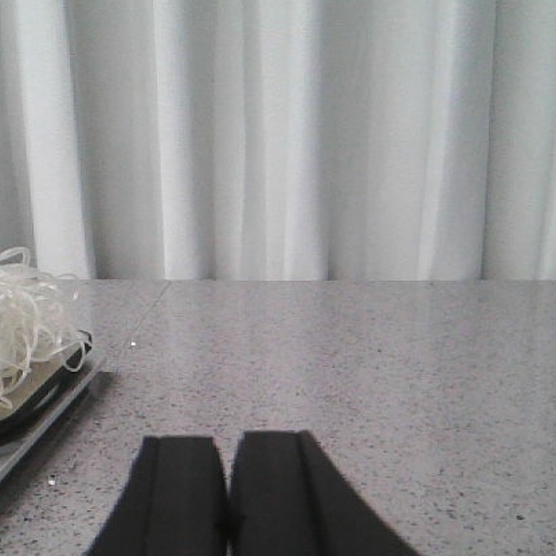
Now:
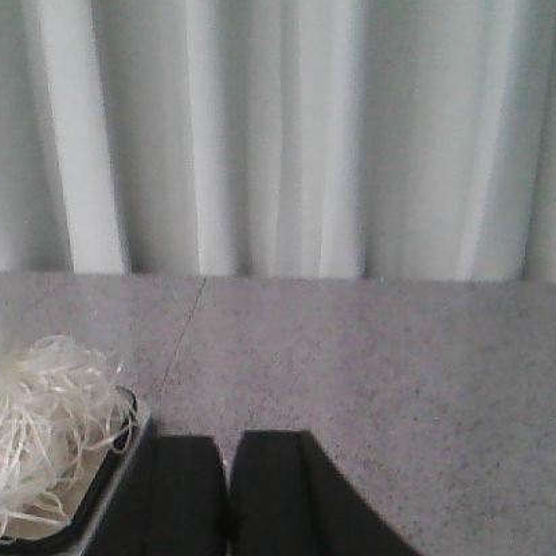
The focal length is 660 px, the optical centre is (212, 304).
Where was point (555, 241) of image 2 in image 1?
[510, 244]
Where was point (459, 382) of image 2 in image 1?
[423, 345]
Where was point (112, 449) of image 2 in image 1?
[64, 365]
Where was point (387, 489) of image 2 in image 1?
[351, 415]
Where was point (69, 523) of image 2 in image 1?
[11, 414]
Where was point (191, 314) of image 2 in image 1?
[154, 303]
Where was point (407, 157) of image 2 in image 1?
[365, 162]
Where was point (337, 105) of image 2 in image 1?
[297, 106]
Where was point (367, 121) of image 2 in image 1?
[326, 123]
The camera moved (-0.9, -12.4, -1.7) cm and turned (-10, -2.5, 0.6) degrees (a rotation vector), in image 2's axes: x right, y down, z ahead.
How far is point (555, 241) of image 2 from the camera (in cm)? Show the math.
Same point in image 1: (510, 244)
Lens distortion: small
With the camera's turn undone = (510, 244) rotated by (10, 2.5, -0.6) degrees = (555, 119)
Disparity in y = 119 - 241 = -122 px
Pixels from centre = 119 - 304 = -185 px
Depth = (focal length * move down - pixels from centre * move ahead) / disparity = (660 * (-12.4) - (-185) * (-1.7)) / (-122) = (-8184 - 314.5) / (-122) = -8498.5 / (-122) = 69.7 cm
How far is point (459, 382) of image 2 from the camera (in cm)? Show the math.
Same point in image 1: (423, 345)
Lens distortion: small
With the camera's turn undone = (423, 345) rotated by (10, 2.5, -0.6) degrees = (456, 227)
Disparity in y = 227 - 382 = -155 px
Pixels from centre = 227 - 304 = -77 px
Depth = (focal length * move down - pixels from centre * move ahead) / disparity = (660 * (-12.4) - (-77) * (-1.7)) / (-155) = (-8184 - 130.9) / (-155) = -8314.9 / (-155) = 53.6 cm
